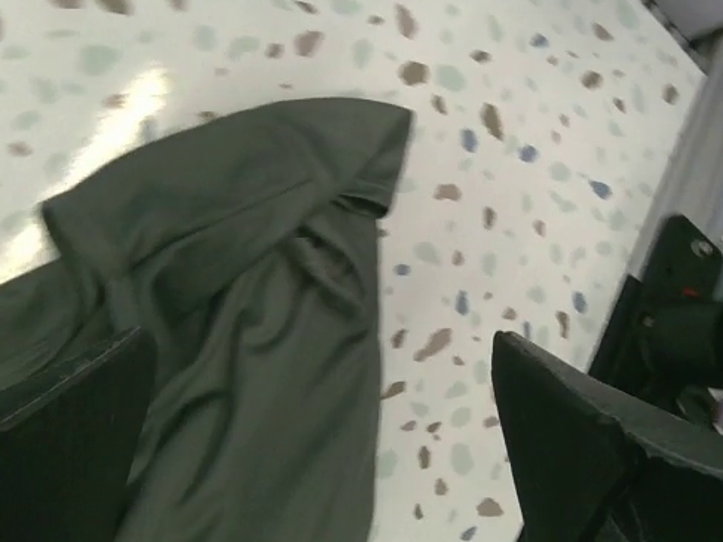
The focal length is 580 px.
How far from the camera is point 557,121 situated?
0.424 metres

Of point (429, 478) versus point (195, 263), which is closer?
point (195, 263)

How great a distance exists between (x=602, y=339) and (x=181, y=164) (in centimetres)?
32.2

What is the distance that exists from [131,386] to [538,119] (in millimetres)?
363

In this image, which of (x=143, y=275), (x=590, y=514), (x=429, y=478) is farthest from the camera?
(x=429, y=478)

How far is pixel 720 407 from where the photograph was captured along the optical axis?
1.411 feet

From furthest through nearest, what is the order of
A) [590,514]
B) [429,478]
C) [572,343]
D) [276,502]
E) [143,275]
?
[572,343] > [429,478] > [276,502] > [143,275] > [590,514]

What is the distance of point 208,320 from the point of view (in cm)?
29.7

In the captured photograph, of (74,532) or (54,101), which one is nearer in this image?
(74,532)

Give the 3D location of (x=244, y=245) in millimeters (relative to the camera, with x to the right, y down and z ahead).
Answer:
(-60, -13, 295)

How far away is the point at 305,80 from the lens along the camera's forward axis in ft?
1.106

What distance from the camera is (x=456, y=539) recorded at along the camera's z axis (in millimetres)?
370

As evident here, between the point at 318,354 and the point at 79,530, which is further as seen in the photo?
the point at 318,354

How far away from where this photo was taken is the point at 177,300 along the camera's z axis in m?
0.283

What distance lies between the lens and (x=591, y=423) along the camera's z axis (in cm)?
9.0

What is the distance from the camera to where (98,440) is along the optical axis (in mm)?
114

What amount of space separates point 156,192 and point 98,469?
19.4 centimetres

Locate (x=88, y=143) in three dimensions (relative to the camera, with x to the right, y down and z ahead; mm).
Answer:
(-137, -64, 284)

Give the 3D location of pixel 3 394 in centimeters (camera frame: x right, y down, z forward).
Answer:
(-6.0, 2.1, 9.6)

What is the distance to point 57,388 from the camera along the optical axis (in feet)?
0.327

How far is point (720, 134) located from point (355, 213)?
1.206ft

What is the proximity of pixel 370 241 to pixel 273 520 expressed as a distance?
0.161m

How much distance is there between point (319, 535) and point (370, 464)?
47 millimetres
